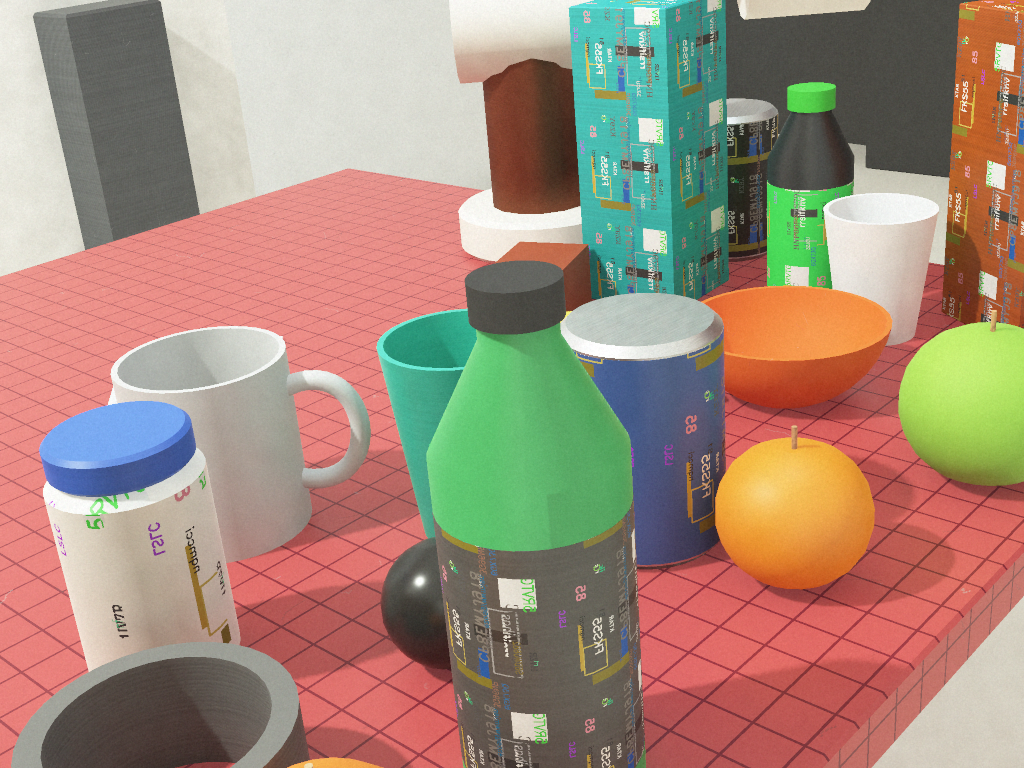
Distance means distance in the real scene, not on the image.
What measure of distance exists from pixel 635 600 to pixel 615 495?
0.153 ft

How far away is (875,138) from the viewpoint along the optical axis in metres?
3.59

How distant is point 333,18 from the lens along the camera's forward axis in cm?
318.7

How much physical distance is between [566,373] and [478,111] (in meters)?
3.29

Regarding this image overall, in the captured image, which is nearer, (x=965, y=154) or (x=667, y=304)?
(x=667, y=304)

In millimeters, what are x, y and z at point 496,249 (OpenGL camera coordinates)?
(-12, 105, -993)

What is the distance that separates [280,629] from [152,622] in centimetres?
7.4

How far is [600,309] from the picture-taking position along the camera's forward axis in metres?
0.58

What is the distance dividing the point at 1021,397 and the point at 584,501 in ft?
0.95

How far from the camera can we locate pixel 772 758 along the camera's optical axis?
0.46 m

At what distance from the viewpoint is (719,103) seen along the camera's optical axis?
86.6 centimetres

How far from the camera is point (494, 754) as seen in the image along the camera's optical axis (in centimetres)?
42.3

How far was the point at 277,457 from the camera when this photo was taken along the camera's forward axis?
613mm

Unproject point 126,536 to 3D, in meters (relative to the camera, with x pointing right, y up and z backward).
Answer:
(-0.146, -0.058, -0.482)

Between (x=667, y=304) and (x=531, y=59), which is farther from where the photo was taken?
(x=531, y=59)

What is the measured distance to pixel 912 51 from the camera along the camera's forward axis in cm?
342.5

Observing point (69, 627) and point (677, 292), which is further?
point (677, 292)
